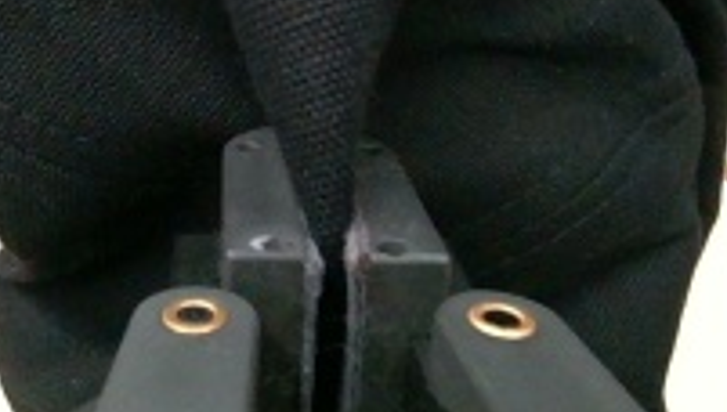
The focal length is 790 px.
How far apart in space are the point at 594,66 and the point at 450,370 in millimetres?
87

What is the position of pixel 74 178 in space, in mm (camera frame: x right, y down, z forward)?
(-42, -4, 111)

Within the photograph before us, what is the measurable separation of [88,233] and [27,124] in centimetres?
2.4

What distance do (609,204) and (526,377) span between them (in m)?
0.08

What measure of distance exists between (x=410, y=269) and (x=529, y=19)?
0.07 m

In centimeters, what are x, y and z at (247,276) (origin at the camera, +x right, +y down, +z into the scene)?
(-1.1, 0.7, 7.7)

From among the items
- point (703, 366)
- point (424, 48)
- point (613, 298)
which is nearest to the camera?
point (424, 48)

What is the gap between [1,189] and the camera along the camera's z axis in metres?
0.11

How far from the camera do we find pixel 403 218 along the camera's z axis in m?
0.09

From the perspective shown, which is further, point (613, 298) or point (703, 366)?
point (703, 366)

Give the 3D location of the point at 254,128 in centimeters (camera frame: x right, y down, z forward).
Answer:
(-1.6, -1.1, 11.1)

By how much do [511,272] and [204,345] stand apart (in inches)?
3.35

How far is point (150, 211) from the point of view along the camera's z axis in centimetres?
12.3

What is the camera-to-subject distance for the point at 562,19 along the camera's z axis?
0.438ft

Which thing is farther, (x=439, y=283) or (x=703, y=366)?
(x=703, y=366)

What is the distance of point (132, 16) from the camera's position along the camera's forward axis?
98mm

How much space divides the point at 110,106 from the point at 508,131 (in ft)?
0.22

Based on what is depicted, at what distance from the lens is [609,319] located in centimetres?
16.0

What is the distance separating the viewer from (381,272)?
78mm

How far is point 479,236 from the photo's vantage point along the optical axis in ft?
0.45

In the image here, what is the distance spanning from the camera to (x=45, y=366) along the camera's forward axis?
0.469 feet

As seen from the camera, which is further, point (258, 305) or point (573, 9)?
point (573, 9)

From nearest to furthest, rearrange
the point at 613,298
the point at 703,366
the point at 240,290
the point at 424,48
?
the point at 240,290
the point at 424,48
the point at 613,298
the point at 703,366
